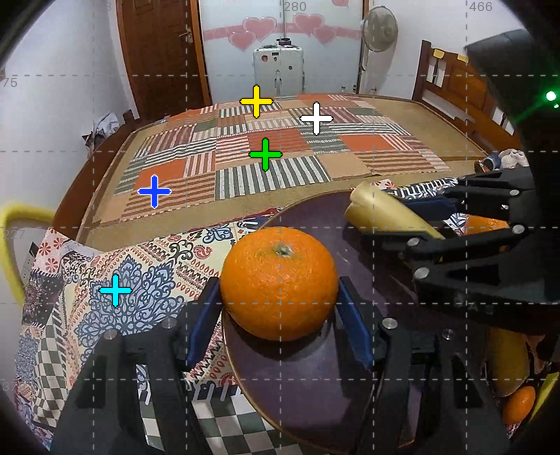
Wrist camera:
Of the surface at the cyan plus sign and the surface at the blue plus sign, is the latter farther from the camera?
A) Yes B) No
A
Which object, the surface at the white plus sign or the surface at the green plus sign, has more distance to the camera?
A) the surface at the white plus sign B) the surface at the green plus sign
A
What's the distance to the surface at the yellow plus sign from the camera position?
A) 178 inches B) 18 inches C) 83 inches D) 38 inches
D
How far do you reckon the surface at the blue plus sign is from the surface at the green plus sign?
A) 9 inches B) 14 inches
B
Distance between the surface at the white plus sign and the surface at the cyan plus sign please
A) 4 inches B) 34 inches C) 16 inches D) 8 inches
B
